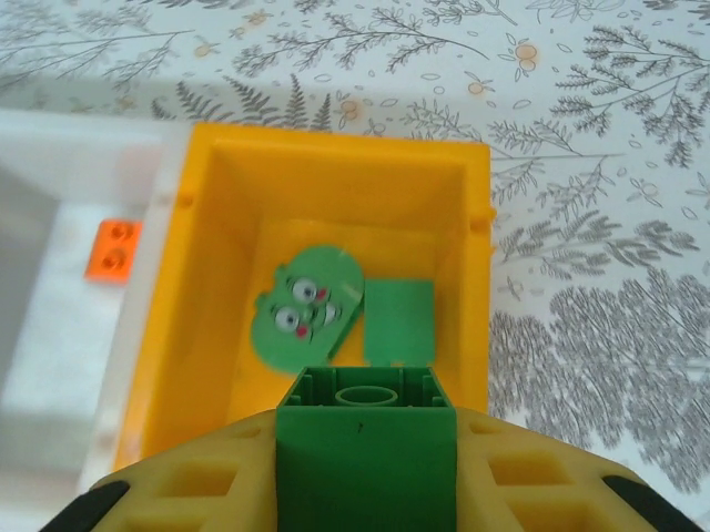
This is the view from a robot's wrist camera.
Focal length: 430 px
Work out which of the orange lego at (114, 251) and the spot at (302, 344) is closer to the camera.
Looks like the spot at (302, 344).
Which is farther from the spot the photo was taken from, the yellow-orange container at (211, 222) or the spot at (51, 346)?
The more distant is the spot at (51, 346).
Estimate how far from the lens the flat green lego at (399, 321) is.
About 19.3 centimeters.
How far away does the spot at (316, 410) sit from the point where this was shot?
I'd estimate 7.3 centimeters.
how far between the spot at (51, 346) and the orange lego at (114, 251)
Straight line: 6.4 centimeters.
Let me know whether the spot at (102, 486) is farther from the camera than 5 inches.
no
